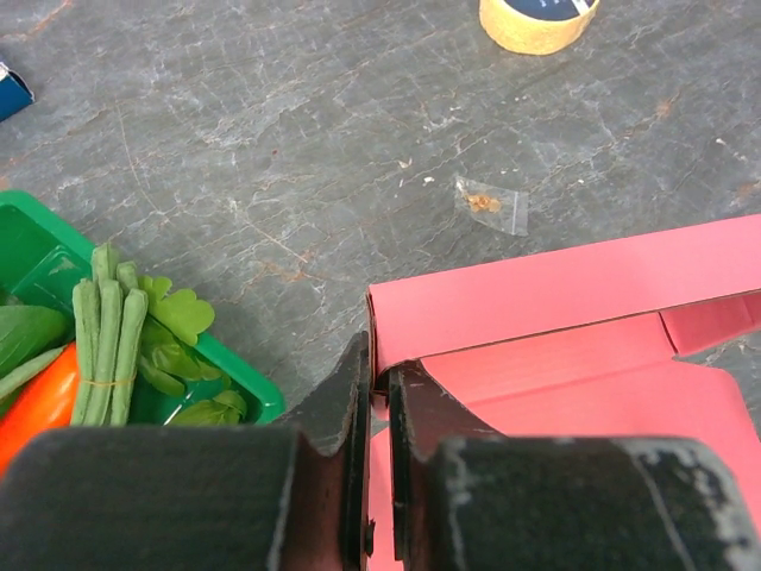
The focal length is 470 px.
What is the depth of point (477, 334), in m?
0.11
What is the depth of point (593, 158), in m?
0.40
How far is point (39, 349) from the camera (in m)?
0.29
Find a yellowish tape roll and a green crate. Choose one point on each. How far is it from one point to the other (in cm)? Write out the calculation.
Yellowish tape roll: pixel (521, 35), depth ≈ 41.3 cm
Green crate: pixel (43, 252), depth ≈ 34.8 cm
Difference across the image ≈ 42.8 cm
Depth difference = 41.3 − 34.8 = 6.5 cm
Distance = √(difference across the image² + depth difference²) = √(42.8² + 6.5²) = 43.3 cm
